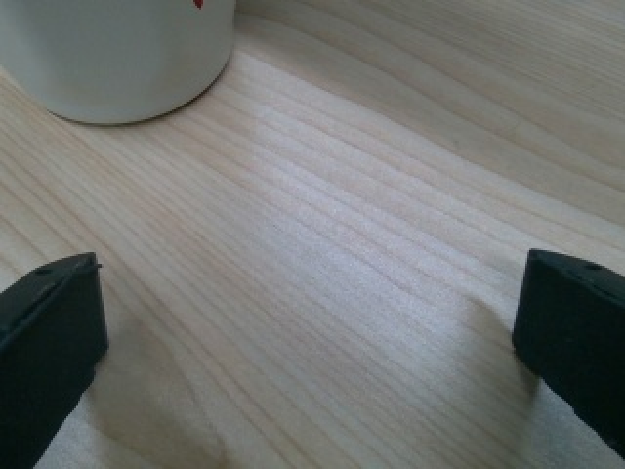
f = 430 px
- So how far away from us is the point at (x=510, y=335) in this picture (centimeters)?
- 10.1 cm
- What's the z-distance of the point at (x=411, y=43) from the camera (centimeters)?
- 14.4 cm
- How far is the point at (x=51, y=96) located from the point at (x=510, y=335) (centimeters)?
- 13.0 cm
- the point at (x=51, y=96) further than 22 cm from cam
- nope
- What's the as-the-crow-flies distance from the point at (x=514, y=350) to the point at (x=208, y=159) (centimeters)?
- 9.0 cm
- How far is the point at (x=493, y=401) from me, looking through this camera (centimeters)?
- 9.4 cm
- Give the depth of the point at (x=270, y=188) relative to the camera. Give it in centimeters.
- 11.4 cm
